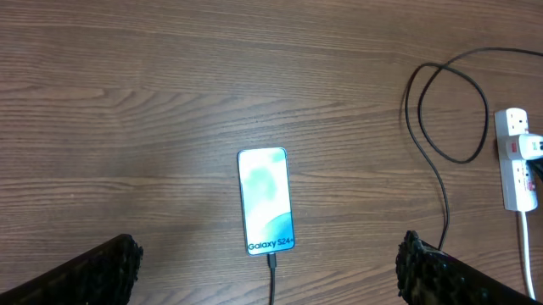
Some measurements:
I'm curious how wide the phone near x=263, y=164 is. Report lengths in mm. About 75 millimeters
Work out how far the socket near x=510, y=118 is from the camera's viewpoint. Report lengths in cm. About 54.8 centimeters
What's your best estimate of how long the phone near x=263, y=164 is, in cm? About 15.7 centimeters
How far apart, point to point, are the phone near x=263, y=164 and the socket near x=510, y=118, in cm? About 51.5 centimeters
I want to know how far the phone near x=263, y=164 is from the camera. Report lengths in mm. About 424 millimeters
